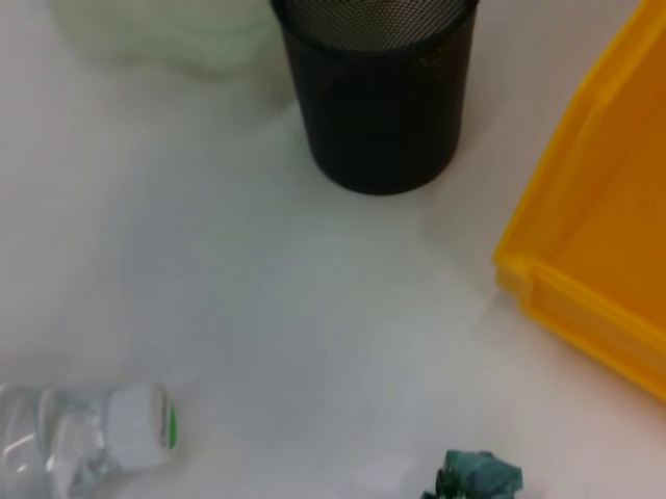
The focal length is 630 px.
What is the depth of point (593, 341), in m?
0.250
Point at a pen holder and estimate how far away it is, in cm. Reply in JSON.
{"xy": [381, 95], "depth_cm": 25.2}
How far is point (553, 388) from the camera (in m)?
0.272
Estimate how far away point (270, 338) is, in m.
0.296
